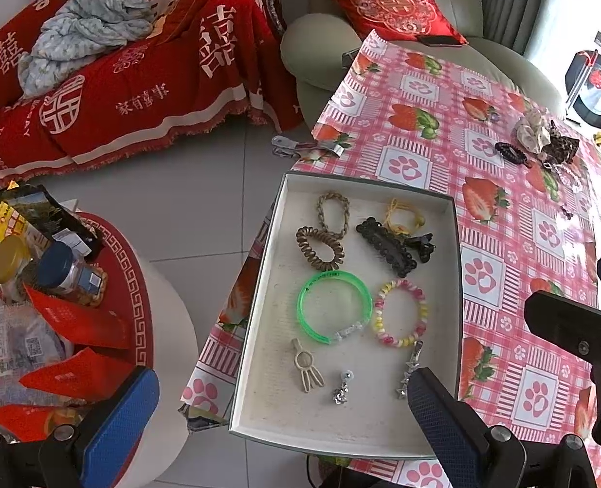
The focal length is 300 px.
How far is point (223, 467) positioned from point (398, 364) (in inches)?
27.96

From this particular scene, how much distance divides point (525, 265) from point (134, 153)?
4.390 ft

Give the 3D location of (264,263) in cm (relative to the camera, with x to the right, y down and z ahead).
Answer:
(-3.6, 1.9, 29.9)

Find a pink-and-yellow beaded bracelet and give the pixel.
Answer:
(401,313)

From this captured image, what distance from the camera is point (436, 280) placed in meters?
0.317

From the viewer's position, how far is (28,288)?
1.098ft

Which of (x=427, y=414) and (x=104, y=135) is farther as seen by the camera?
(x=104, y=135)

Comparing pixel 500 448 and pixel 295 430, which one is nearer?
pixel 500 448

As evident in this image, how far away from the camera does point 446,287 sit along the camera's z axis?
1.013 feet

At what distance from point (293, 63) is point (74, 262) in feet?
2.321

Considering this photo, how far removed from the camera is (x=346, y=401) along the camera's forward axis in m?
0.261

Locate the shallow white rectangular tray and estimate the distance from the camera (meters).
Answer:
(457, 262), 0.299 meters

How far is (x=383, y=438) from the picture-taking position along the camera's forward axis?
0.792 ft

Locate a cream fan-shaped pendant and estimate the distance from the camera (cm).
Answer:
[306, 371], 27.3 cm

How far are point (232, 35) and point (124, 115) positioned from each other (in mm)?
510

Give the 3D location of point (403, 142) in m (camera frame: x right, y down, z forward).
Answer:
(0.157, -0.158, 0.423)

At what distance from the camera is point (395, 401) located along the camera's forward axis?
258 millimetres

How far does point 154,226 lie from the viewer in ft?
3.313

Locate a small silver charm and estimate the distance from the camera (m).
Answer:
[343,388], 0.266 m

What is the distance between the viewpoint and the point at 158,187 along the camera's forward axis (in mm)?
1085

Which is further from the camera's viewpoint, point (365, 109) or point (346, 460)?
point (365, 109)

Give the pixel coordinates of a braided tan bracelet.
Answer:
(333, 211)

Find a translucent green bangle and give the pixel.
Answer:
(333, 308)
